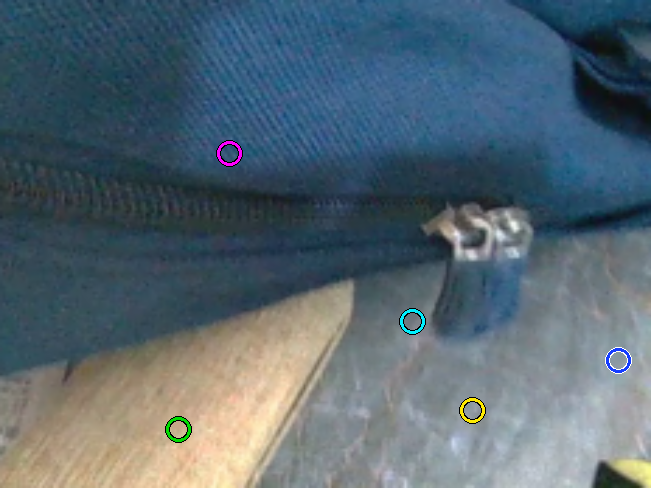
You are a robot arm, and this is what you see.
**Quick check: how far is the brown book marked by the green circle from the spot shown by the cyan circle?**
About 10.5 centimeters.

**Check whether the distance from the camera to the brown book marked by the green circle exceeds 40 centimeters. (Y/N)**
N.

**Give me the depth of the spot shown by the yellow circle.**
About 22.3 centimeters.

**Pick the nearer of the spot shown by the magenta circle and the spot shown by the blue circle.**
The spot shown by the magenta circle.

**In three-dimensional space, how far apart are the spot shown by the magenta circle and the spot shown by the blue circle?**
About 19.7 centimeters.

